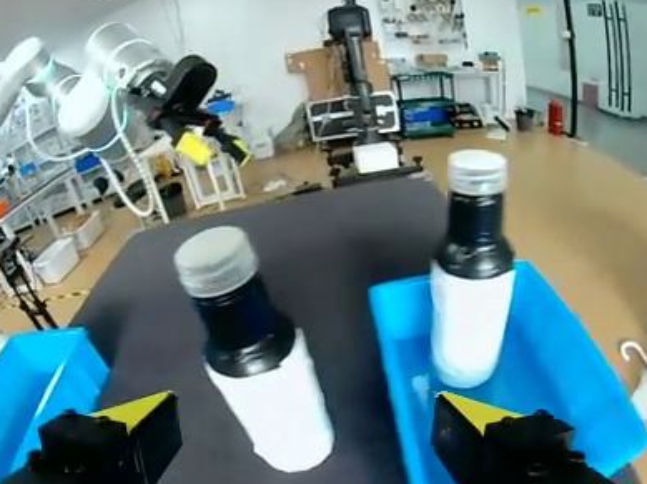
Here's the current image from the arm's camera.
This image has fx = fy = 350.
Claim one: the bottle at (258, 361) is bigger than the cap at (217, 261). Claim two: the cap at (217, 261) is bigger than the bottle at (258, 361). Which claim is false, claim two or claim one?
claim two
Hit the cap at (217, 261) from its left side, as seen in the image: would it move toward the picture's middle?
yes
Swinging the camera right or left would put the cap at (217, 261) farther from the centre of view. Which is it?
right
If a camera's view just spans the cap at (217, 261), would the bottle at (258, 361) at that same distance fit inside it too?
no
